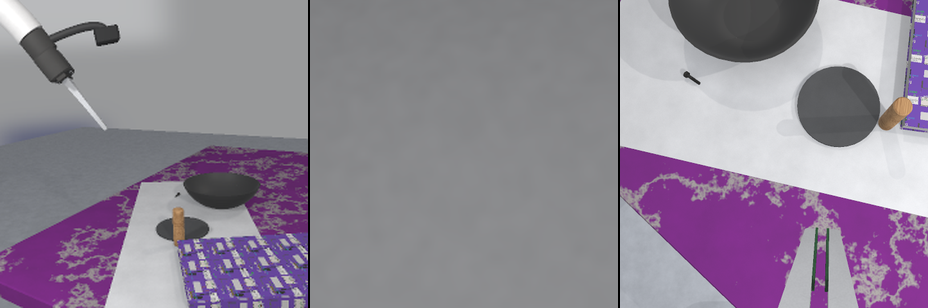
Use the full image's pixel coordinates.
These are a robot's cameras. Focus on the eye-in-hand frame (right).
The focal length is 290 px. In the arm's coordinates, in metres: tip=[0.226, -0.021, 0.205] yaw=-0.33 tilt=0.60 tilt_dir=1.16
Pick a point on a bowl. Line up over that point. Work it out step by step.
Bowl: pixel (743, 26)
Spot straight below the gripper: (814, 213)
Gap right in the picture ≈ -0.099 m
Gap up in the picture ≈ 0.225 m
Picture right, in the arm's axes = (cos(yaw), sin(yaw)) = (cos(-0.33), sin(-0.33)) = (0.946, -0.324)
Picture up, in the arm's axes = (-sin(yaw), cos(yaw)) = (0.324, 0.946)
Move = gap right * picture right + gap up * picture up = -0.099 * (0.946, -0.324) + 0.225 * (0.324, 0.946) = (-0.021, 0.245) m
New position = tip + move = (0.226, -0.021) + (-0.021, 0.245) = (0.205, 0.224) m
Length of the move = sqrt((-0.021)^2 + 0.245^2) = 0.246 m
Lined up before moving (within 0.02 m)? 0.246 >= 0.02, so no
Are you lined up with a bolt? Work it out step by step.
Bolt: pixel (688, 75)
Spot straight below the gripper: (814, 213)
Gap right in the picture ≈ -0.159 m
Gap up in the picture ≈ 0.157 m
Picture right, in the arm's axes = (cos(yaw), sin(yaw)) = (cos(-0.33), sin(-0.33)) = (0.946, -0.324)
Picture up, in the arm's axes = (-sin(yaw), cos(yaw)) = (0.324, 0.946)
Move = gap right * picture right + gap up * picture up = -0.159 * (0.946, -0.324) + 0.157 * (0.324, 0.946) = (-0.100, 0.200) m
New position = tip + move = (0.226, -0.021) + (-0.100, 0.200) = (0.126, 0.179) m
Length of the move = sqrt((-0.100)^2 + 0.200^2) = 0.224 m
Lined up (within 0.02 m)? 0.224 >= 0.02, so no
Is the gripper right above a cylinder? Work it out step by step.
Cylinder: pixel (895, 113)
Spot straight below the gripper: (814, 213)
Gap right in the picture ≈ 0.075 m
Gap up in the picture ≈ 0.105 m
Picture right, in the arm's axes = (cos(yaw), sin(yaw)) = (cos(-0.33), sin(-0.33)) = (0.946, -0.324)
Picture up, in the arm's axes = (-sin(yaw), cos(yaw)) = (0.324, 0.946)
Move = gap right * picture right + gap up * picture up = 0.075 * (0.946, -0.324) + 0.105 * (0.324, 0.946) = (0.105, 0.075) m
New position = tip + move = (0.226, -0.021) + (0.105, 0.075) = (0.331, 0.054) m
Length of the move = sqrt(0.105^2 + 0.075^2) = 0.129 m
Lined up (within 0.02 m)? 0.129 >= 0.02, so no
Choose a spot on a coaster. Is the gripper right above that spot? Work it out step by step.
Coaster: pixel (838, 106)
Spot straight below the gripper: (814, 213)
Gap right in the picture ≈ 0.024 m
Gap up in the picture ≈ 0.128 m
Picture right, in the arm's axes = (cos(yaw), sin(yaw)) = (cos(-0.33), sin(-0.33)) = (0.946, -0.324)
Picture up, in the arm's axes = (-sin(yaw), cos(yaw)) = (0.324, 0.946)
Move = gap right * picture right + gap up * picture up = 0.024 * (0.946, -0.324) + 0.128 * (0.324, 0.946) = (0.064, 0.113) m
New position = tip + move = (0.226, -0.021) + (0.064, 0.113) = (0.290, 0.092) m
Length of the move = sqrt(0.064^2 + 0.113^2) = 0.130 m
Lined up (within 0.02 m)? 0.130 >= 0.02, so no
